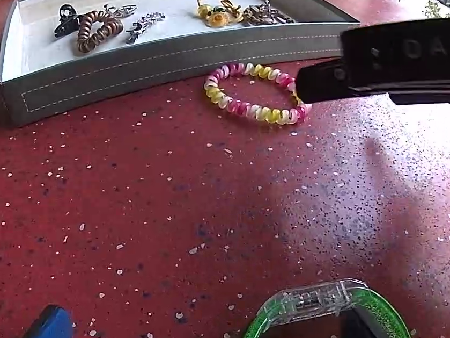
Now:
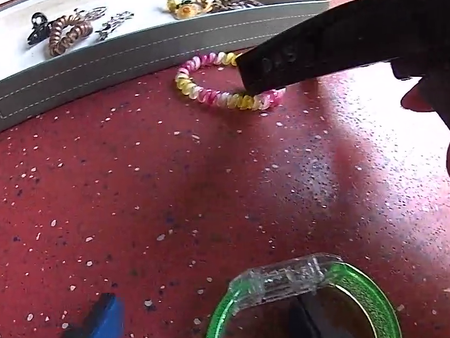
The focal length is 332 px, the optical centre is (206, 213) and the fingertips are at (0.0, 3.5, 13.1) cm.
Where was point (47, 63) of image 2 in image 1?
[79, 60]
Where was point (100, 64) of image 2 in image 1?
[133, 66]
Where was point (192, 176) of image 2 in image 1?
[224, 190]
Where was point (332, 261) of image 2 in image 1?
[358, 287]
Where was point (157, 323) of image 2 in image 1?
[188, 336]
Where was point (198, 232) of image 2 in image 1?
[229, 248]
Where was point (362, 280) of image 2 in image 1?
[383, 306]
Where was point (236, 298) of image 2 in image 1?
[270, 317]
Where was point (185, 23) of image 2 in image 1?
[218, 33]
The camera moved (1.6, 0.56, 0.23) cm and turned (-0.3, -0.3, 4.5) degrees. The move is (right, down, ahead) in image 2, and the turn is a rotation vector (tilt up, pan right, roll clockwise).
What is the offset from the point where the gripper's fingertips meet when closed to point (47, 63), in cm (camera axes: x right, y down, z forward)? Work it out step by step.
In image 1: (79, 60)
Lens distortion: too large to triangulate
Depth: about 17.0 cm
Right of the camera: about -9.6 cm
Down from the camera: about -9.1 cm
Offset = (right, down, depth) - fingertips = (-9.6, -9.1, 17.0) - (0.0, 3.5, 13.1) = (-9.6, -12.6, 3.9) cm
Between the fingers? no
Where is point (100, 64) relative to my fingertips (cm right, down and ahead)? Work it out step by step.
In image 1: (133, 66)
Lens distortion: too large to triangulate
Depth: about 19.0 cm
Right of the camera: about -6.8 cm
Down from the camera: about -9.6 cm
Offset = (right, down, depth) - fingertips = (-6.8, -9.6, 19.0) - (0.0, 3.5, 13.1) = (-6.8, -13.1, 5.9) cm
Between the fingers? no
